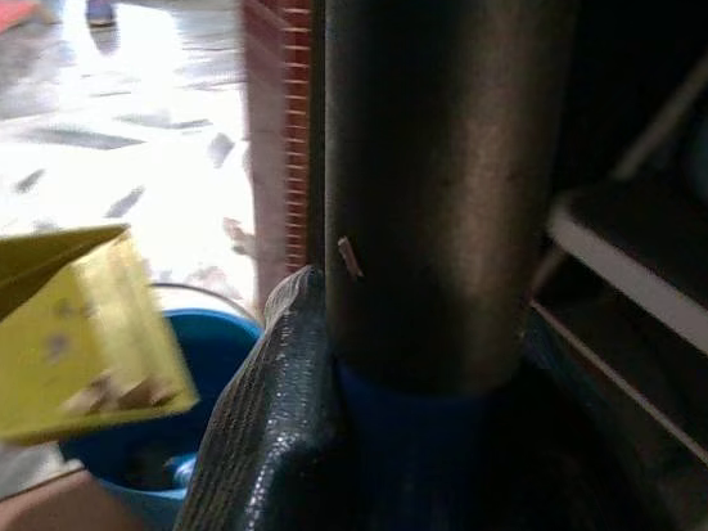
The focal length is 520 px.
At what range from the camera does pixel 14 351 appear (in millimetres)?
637

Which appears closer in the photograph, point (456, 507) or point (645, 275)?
point (456, 507)

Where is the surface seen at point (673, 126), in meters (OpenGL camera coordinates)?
(0.509, 0.221, -0.835)

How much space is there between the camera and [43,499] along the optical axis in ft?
2.672

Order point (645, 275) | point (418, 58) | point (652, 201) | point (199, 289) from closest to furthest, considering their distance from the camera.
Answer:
point (418, 58) → point (645, 275) → point (652, 201) → point (199, 289)

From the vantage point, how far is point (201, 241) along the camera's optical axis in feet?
4.150

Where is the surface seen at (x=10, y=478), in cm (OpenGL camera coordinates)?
(-54.8, -34.1, -83.3)

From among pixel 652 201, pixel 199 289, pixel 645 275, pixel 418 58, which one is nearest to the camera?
pixel 418 58

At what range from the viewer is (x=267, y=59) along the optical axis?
2.155ft

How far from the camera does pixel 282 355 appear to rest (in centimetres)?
6.2

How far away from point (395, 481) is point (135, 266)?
71.1 cm

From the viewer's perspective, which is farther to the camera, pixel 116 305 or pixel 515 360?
pixel 116 305

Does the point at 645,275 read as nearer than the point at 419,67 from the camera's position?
No

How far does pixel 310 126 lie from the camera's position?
677 mm

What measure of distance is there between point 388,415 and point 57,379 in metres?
0.677

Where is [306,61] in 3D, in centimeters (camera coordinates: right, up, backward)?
(-5.6, 24.1, -61.3)

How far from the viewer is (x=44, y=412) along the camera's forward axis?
0.602m

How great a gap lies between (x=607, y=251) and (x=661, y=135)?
29.6 centimetres

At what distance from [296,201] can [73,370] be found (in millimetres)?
358

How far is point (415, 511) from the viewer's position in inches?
2.57

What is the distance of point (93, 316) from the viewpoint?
2.146ft

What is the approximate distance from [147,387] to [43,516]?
385mm
